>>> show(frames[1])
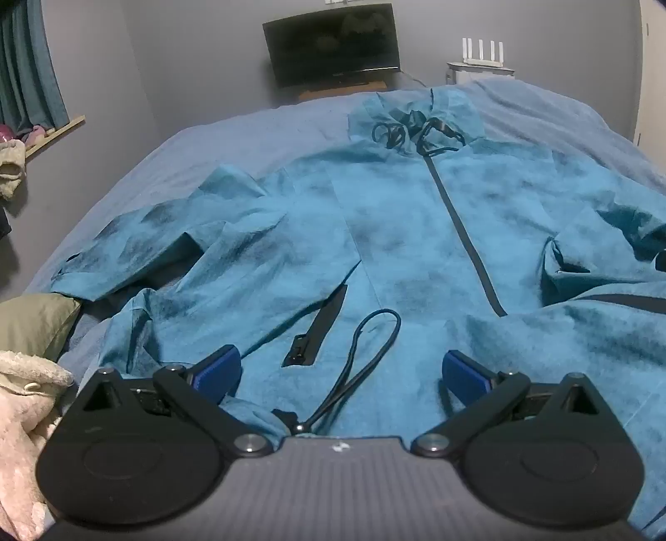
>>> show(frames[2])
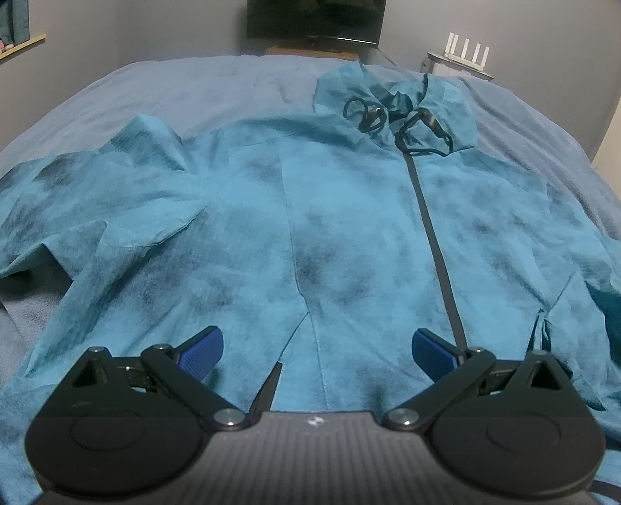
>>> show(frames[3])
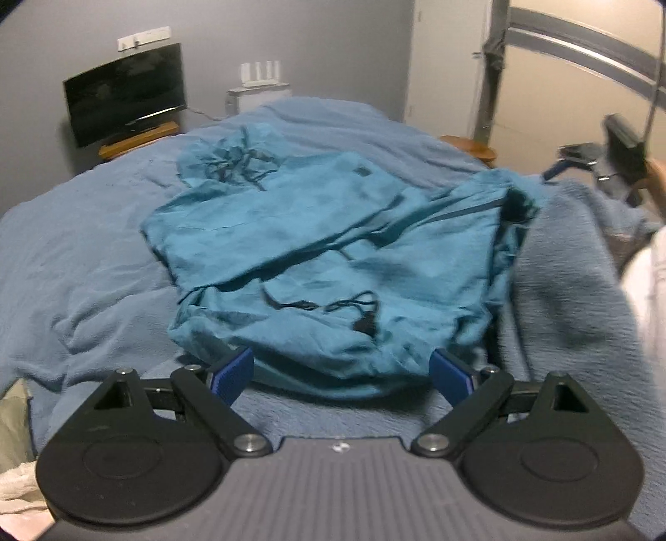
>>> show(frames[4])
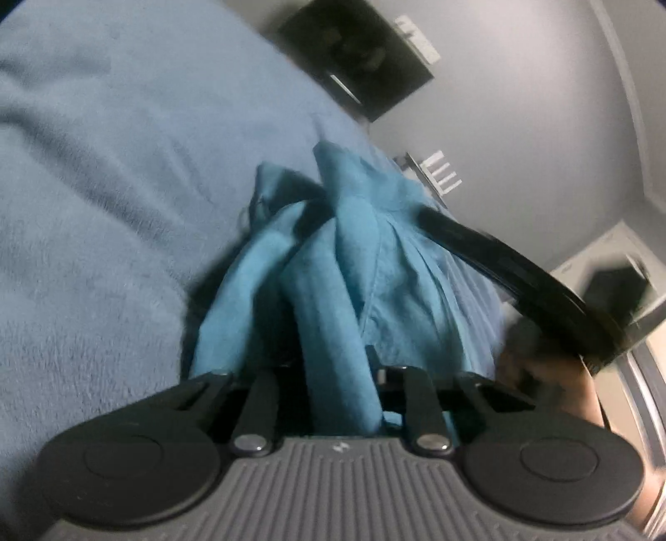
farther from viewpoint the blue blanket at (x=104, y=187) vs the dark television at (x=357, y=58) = dark television
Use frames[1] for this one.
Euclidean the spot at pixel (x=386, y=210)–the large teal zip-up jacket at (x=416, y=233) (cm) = 7.3
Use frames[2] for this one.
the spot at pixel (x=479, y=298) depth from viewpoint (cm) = 28.6
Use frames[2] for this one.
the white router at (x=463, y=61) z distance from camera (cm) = 142.3
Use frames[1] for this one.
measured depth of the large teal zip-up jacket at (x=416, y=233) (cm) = 44.1
